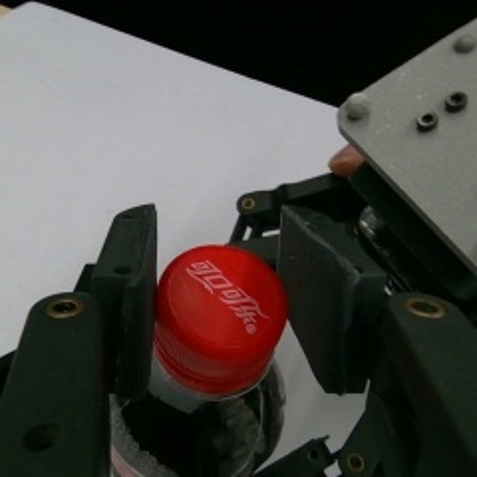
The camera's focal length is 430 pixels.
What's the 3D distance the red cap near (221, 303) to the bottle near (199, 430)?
0.057 meters
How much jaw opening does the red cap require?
0.027 meters
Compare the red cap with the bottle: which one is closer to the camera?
the red cap
